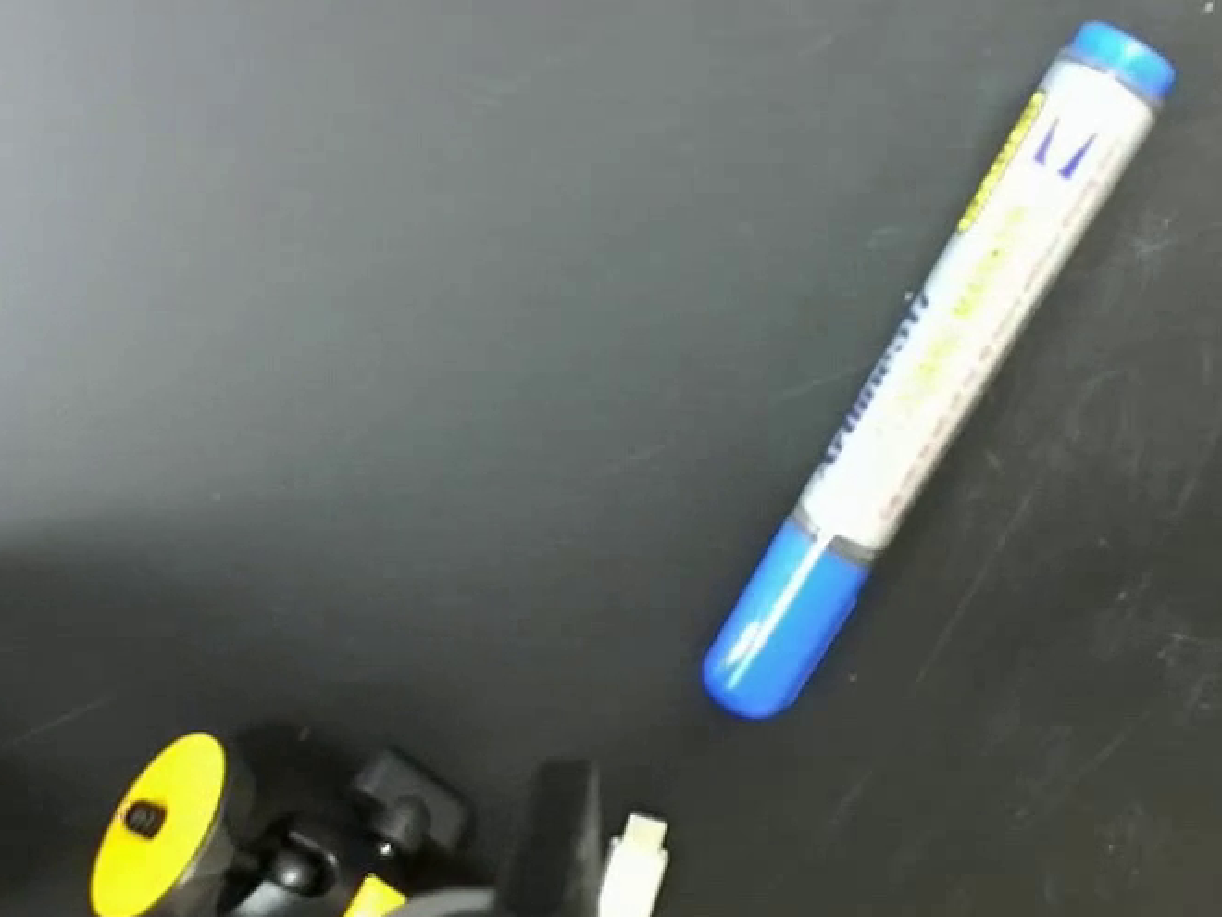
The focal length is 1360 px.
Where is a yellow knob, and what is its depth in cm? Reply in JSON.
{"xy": [158, 829], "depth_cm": 22.7}
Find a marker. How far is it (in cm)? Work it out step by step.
Pixel: (941, 364)
Opposite edges: (886, 347), (978, 402)
Size in the image = √((978 − 886)² + (402 − 347)²) = 107 px
True size ≈ 1.9 cm
Depth = focal length × true size ÷ size in the image = 1360 × 1.9 ÷ 107 = 24.1 cm
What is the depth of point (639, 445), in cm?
24.9
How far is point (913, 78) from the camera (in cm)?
22.8
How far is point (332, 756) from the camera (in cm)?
27.0
